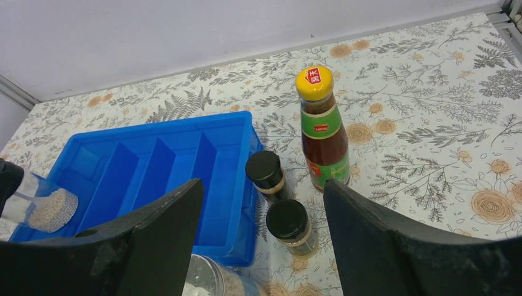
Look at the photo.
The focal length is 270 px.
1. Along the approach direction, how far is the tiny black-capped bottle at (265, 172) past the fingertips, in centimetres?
In the gripper's forward direction, the gap from the tips to the tiny black-capped bottle at (265, 172) measures 8.7 cm.
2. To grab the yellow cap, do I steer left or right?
Relative to the gripper, the yellow cap is on the right.
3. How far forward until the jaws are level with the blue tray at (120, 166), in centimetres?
The remaining forward travel before the fingers are even with the blue tray is 19.3 cm.
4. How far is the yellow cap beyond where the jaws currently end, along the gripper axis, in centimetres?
The forward offset of the yellow cap from the gripper's fingertips along the approach axis is 11.1 cm.
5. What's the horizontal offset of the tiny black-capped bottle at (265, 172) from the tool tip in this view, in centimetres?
Compared with the fingertips, the tiny black-capped bottle at (265, 172) sits off to the side by 0.3 cm right.
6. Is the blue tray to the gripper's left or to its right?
Compared with the jaws, the blue tray is off to the left.
